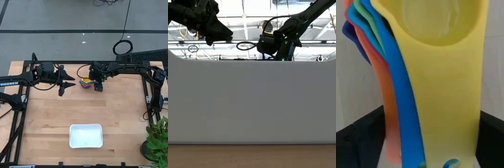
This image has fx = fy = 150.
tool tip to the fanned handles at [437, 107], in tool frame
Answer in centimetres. 0.4 centimeters right, 1.6 centimeters up and 2.6 centimeters back
